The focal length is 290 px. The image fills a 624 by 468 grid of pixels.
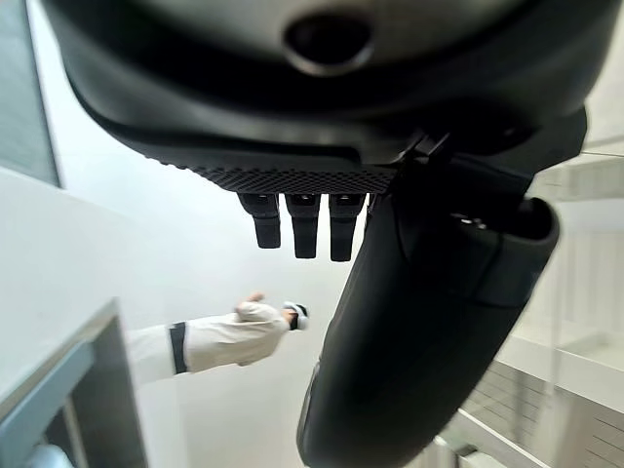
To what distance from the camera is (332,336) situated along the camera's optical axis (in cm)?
8.9

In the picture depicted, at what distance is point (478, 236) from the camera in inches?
2.46

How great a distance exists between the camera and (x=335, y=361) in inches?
3.34

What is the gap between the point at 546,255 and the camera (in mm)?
66

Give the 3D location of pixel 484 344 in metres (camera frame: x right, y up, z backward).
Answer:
(0.038, -0.024, -0.072)

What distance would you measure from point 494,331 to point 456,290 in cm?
1.6

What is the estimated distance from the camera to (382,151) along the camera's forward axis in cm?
6.5

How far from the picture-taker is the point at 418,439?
0.282 ft

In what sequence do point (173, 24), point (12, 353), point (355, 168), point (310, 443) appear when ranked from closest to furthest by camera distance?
point (173, 24)
point (355, 168)
point (310, 443)
point (12, 353)

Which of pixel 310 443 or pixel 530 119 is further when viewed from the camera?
pixel 310 443

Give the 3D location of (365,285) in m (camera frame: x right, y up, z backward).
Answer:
(0.010, -0.010, -0.076)

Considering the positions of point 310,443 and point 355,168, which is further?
point 310,443

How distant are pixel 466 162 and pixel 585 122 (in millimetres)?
25

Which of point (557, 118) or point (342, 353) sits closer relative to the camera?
point (557, 118)

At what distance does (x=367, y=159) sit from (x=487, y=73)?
0.027 m

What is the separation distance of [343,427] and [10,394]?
0.628ft

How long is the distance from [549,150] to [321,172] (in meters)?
0.051

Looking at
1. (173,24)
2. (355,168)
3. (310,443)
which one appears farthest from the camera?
(310,443)

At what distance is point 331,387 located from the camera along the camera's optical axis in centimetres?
8.7

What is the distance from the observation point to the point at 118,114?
0.059 metres

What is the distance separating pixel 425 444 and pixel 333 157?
87 millimetres

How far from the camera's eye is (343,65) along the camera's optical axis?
0.169 feet

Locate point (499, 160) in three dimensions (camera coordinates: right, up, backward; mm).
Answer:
(37, 18, -63)
